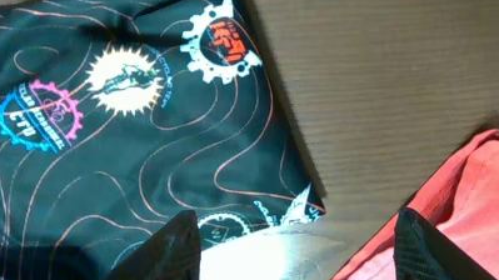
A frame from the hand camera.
Aligning the TCP with the cloth near (91,115) requires a shift to the left.
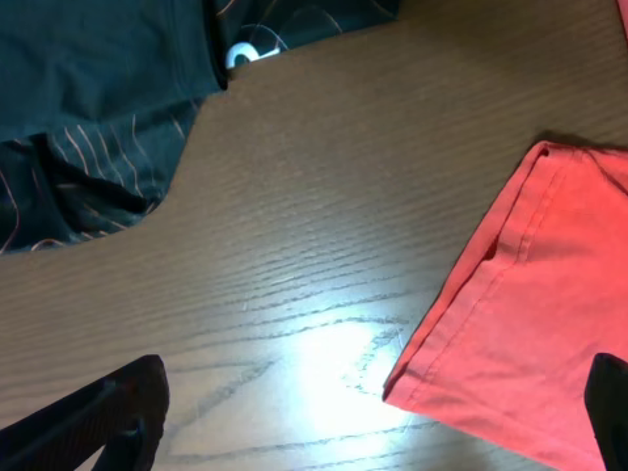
Aligning the TCP with the cloth near (87,79) requires a shift to the left.
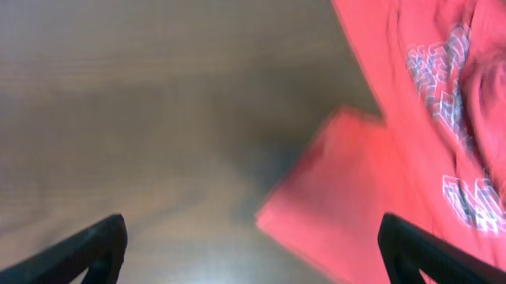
Aligning the TCP with the cloth near (415,166) requires a shift to the right.
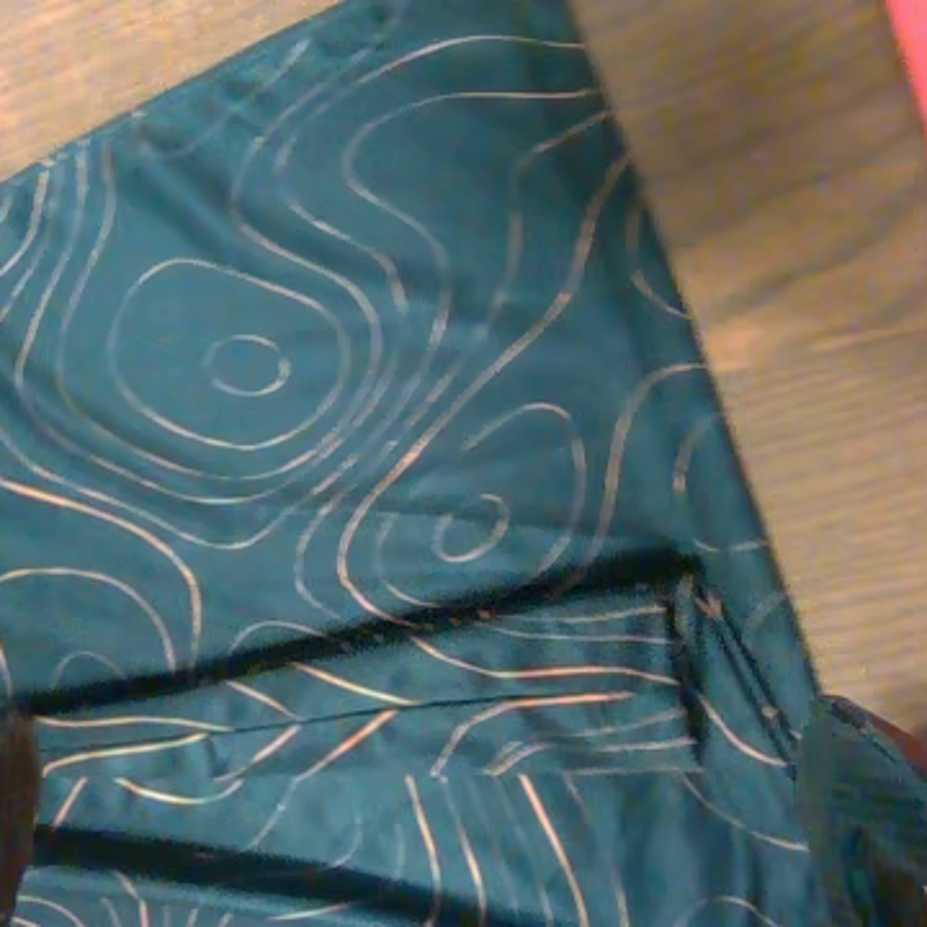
Aligning the TCP with the cloth near (222,462) requires a shift to the left.
